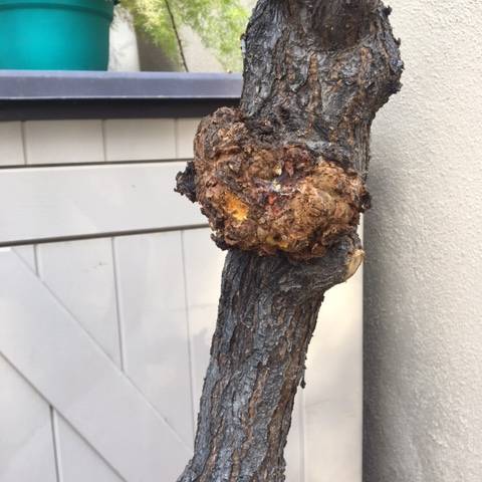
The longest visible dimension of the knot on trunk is 13.0 centimetres.
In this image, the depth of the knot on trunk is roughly 62.2 centimetres.
